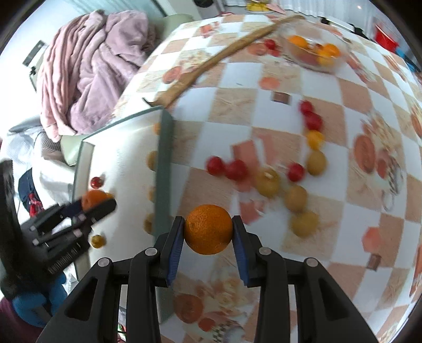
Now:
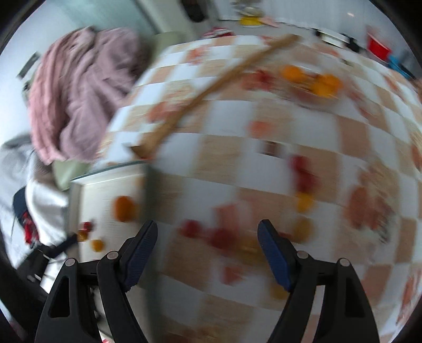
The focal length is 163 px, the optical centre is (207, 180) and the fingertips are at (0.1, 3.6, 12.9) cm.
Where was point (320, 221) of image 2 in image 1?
[332, 159]
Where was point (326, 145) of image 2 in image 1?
[331, 98]
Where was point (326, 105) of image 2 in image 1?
[329, 69]
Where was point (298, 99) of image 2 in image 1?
[303, 62]
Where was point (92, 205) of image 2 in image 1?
[104, 160]
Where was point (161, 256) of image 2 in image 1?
[176, 197]
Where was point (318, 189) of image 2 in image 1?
[326, 132]
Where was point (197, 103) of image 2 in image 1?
[209, 65]
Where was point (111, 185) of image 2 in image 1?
[124, 138]
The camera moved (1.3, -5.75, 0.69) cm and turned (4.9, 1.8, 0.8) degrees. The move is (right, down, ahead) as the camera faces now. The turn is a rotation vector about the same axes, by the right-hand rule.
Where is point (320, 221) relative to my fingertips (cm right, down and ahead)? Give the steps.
Same point in image 1: (332, 159)
Lens distortion: too large to triangulate
Depth by eye ≈ 14.2 cm
Right of the camera ≈ 12.5 cm
Down from the camera ≈ 4.5 cm
Offset = (right, down, depth) - fingertips = (12.5, 4.5, 14.2) - (0.1, 3.6, 12.9) = (12.4, 0.9, 1.3) cm
Between the fingers? no
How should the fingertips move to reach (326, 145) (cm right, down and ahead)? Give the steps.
Same point in image 1: (331, 98)
Lens distortion: too large to triangulate
Depth by eye ≈ 16.2 cm
Right of the camera ≈ 15.3 cm
Down from the camera ≈ -4.4 cm
Offset = (right, down, depth) - fingertips = (15.3, -4.4, 16.2) - (0.1, 3.6, 12.9) = (15.2, -8.0, 3.3) cm
Between the fingers? no
